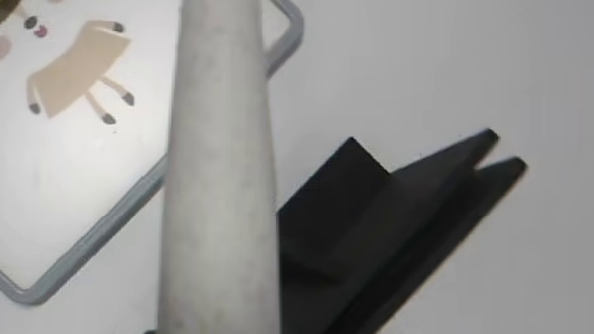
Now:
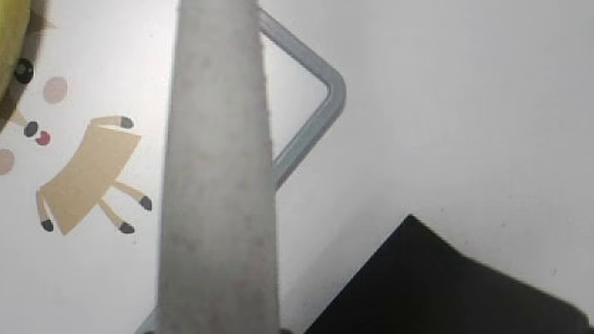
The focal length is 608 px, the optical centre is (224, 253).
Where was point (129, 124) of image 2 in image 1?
[121, 29]
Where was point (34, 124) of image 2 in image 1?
[34, 19]
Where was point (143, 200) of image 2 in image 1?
[126, 96]
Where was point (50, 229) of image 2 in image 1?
[36, 112]
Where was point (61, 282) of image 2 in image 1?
[40, 162]
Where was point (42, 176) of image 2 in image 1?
[36, 65]
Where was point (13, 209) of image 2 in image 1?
[3, 91]
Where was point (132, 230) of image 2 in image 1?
[113, 121]
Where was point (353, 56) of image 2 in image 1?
[310, 1]
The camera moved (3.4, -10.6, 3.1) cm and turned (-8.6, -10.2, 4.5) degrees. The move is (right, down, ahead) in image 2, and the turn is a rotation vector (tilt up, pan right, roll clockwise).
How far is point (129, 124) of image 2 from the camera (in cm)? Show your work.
Same point in image 1: (121, 29)
Lens distortion: small
Corrected for the turn = (121, 29) rotated by (8.6, 10.2, -4.5) degrees = (205, -71)
Shift in y = -71 - 124 = -195 px
Pixels from centre = -71 - 253 = -324 px
Depth = (focal length * move down - pixels from centre * move ahead) / shift = (608 * (-10.6) - (-324) * 3.1) / (-195) = (-6444.8 - (-1004.4)) / (-195) = -5440.4 / (-195) = 27.9 cm
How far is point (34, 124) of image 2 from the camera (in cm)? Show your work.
Same point in image 1: (34, 19)
Lens distortion: small
Corrected for the turn = (34, 19) rotated by (8.6, 10.2, -4.5) degrees = (117, -68)
Shift in y = -68 - 124 = -192 px
Pixels from centre = -68 - 253 = -321 px
Depth = (focal length * move down - pixels from centre * move ahead) / shift = (608 * (-10.6) - (-321) * 3.1) / (-192) = (-6444.8 - (-995.1)) / (-192) = -5449.7 / (-192) = 28.4 cm
